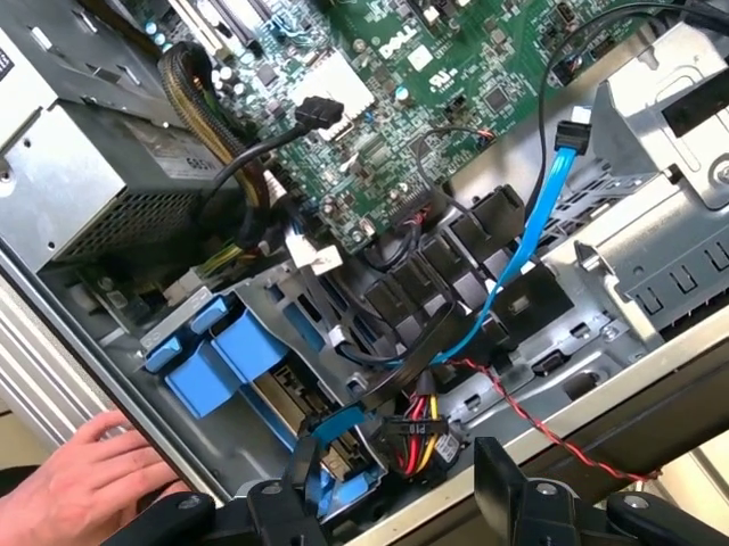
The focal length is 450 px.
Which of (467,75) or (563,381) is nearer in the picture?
(563,381)

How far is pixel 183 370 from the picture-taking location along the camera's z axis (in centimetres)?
20.8

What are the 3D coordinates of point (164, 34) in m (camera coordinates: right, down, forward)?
(-0.141, -0.172, 0.313)

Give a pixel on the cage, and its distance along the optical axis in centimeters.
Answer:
(278, 286), 24.5 centimeters

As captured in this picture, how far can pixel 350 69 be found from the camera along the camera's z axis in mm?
294

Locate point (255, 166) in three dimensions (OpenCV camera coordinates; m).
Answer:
(-0.062, -0.064, 0.256)

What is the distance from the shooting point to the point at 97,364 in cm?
19.9

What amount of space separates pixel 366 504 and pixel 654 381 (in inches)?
5.35

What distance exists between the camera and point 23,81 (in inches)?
7.10

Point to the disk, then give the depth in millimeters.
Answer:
[235, 360], 204 millimeters

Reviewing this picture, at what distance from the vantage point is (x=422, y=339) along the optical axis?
180 millimetres

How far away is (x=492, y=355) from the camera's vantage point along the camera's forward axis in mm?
240

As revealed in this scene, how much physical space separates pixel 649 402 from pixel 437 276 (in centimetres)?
11.5

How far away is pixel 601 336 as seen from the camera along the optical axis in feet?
0.721

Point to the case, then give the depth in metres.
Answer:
(44, 353), 0.407 metres

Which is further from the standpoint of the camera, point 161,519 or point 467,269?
point 467,269

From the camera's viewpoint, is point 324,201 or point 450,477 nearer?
point 450,477

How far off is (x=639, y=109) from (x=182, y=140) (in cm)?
25.1

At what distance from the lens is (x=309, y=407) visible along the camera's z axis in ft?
0.687

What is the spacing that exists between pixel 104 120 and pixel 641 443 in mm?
268
